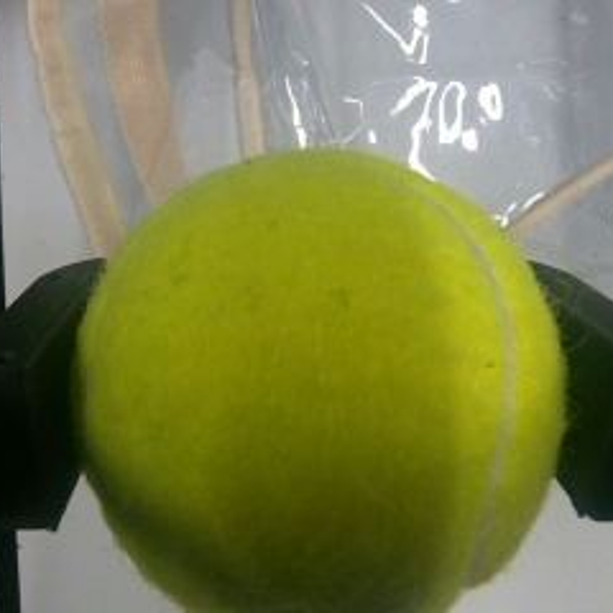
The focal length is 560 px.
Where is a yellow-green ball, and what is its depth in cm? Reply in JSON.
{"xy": [320, 384], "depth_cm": 6.2}
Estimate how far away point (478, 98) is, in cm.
28.7
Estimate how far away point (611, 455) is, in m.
0.077
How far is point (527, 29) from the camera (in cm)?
28.8
